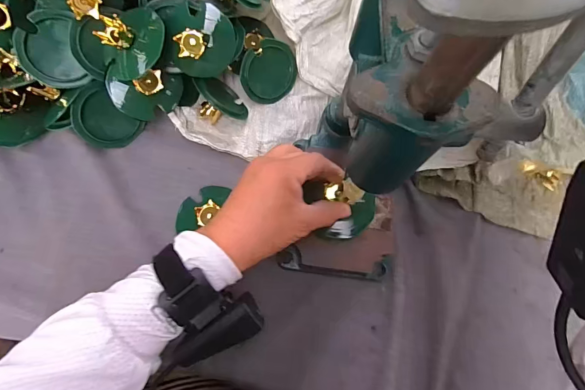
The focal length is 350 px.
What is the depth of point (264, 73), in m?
0.419
